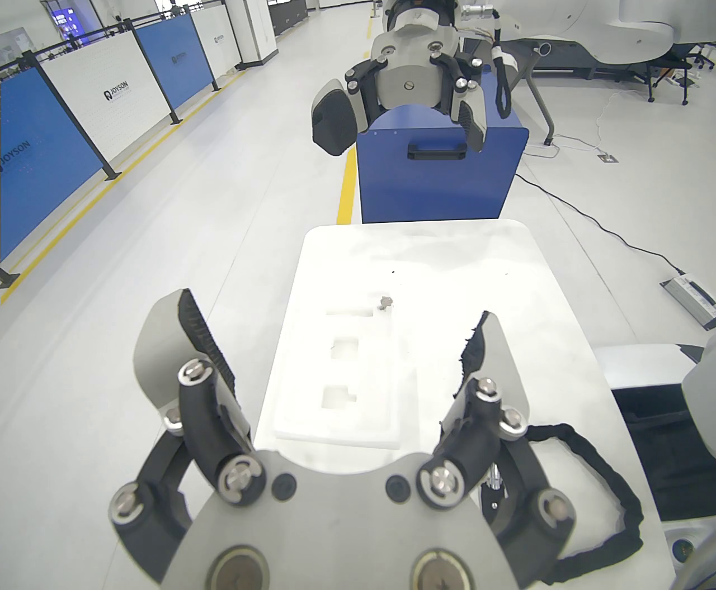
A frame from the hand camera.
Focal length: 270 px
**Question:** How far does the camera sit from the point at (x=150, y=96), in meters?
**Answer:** 3.09

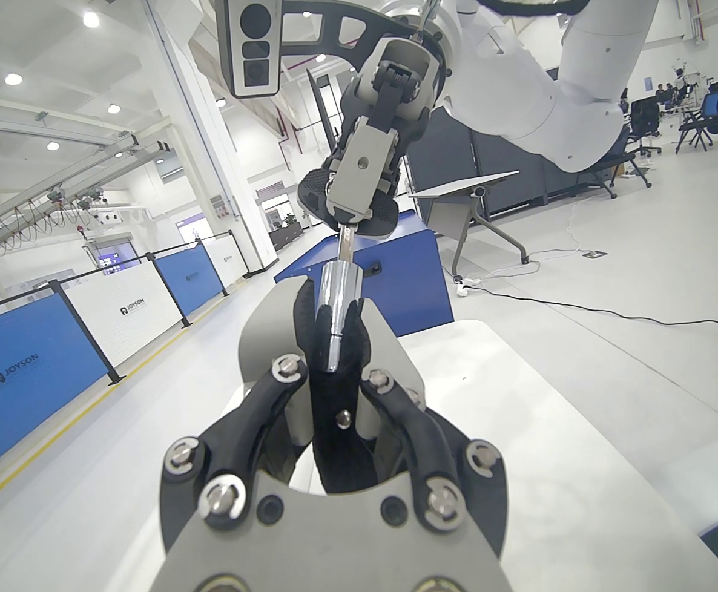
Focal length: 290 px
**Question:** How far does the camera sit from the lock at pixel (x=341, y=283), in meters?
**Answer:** 0.13

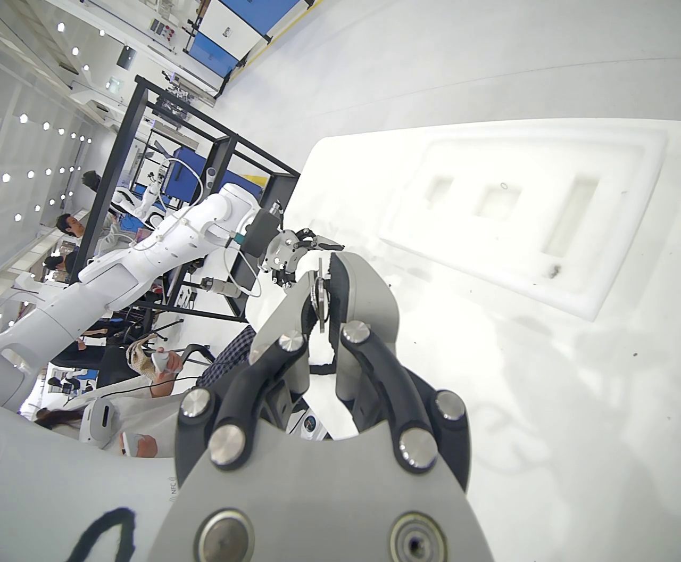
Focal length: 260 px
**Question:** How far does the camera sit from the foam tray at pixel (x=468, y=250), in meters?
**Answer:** 0.33

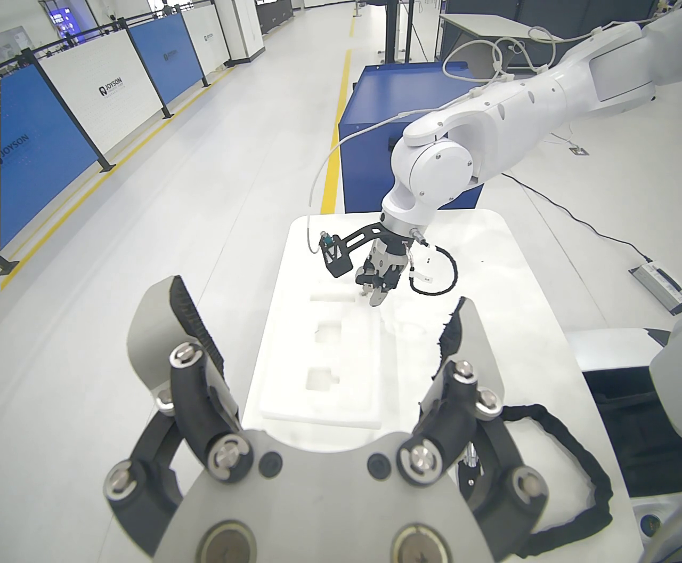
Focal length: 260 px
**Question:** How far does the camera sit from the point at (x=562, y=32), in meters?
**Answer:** 2.50

